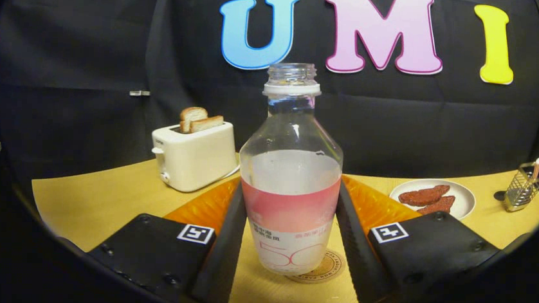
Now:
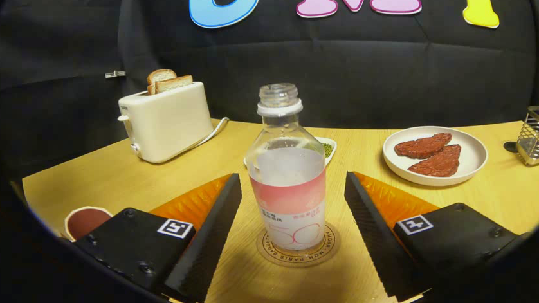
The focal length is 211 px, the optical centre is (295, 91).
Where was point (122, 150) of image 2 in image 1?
[146, 171]
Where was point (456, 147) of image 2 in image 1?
[451, 198]
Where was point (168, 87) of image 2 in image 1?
[202, 127]
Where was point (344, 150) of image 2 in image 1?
hidden
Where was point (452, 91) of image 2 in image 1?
[459, 145]
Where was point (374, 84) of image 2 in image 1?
[389, 137]
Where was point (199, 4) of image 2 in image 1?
[231, 41]
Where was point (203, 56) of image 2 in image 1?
[231, 94]
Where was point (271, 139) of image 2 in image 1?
moved
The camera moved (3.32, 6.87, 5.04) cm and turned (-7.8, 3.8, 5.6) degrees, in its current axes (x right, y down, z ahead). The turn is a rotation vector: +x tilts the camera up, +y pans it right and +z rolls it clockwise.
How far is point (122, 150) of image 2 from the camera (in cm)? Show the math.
In image 1: (146, 171)
Lens distortion: too large to triangulate
Depth ~ 43.2 cm
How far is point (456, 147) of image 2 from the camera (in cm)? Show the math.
In image 1: (451, 198)
Lens distortion: too large to triangulate
Depth ~ 28.6 cm
